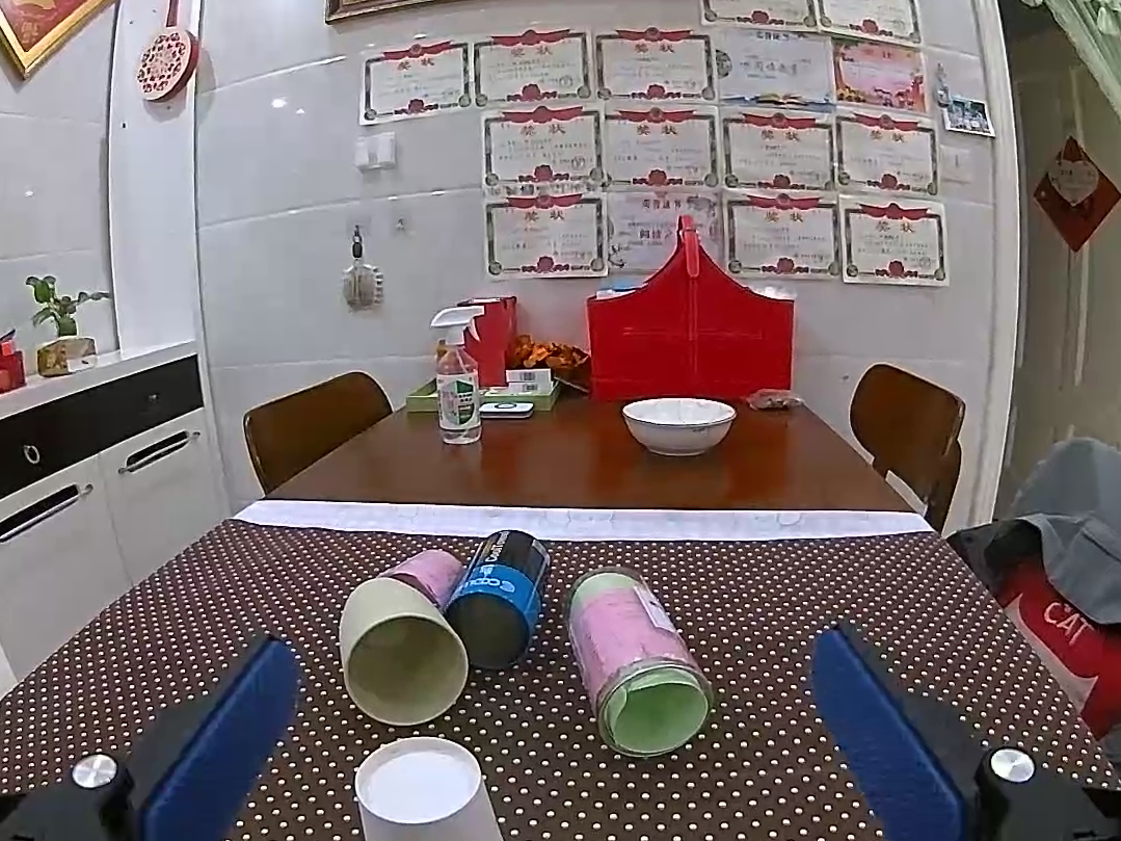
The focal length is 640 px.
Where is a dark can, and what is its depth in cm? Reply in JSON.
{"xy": [501, 603], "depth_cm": 43.3}
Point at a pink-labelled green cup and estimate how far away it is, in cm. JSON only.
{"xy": [639, 665], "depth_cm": 34.4}
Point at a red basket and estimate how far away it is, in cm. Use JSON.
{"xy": [691, 338], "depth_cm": 123.2}
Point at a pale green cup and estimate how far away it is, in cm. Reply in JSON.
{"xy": [400, 660], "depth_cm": 41.6}
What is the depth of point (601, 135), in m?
1.320
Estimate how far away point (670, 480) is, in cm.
80.9
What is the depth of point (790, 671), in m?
0.421
